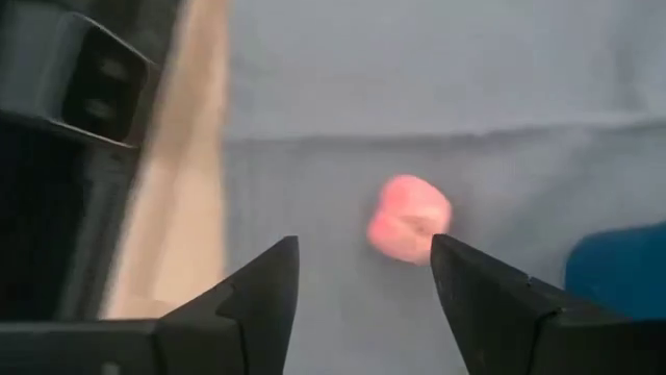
[request] How far off is pixel [277, 113] from whoever took this picture? Round it.
[reply] 6 inches
[request] distance camera pixel [79, 224]
Round it.
[reply] 7 inches
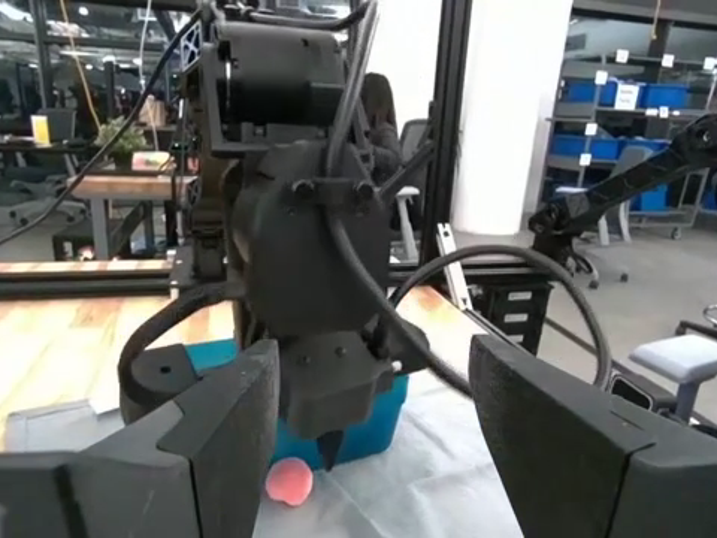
[request] How far off is pixel [468, 484] from whoever took this picture? Round it.
[reply] 15 inches
[request] distance camera pixel [326, 380]
Round it.
[reply] 9 inches
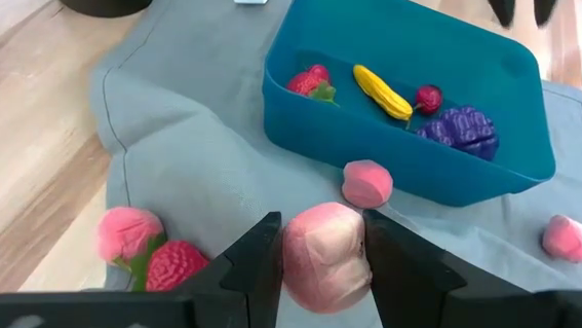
[request] How far off is pixel [567, 46] from whoever took this picture? Round it.
[reply] 16 inches
[request] distance camera pixel [559, 105]
Round it.
[reply] 13 inches
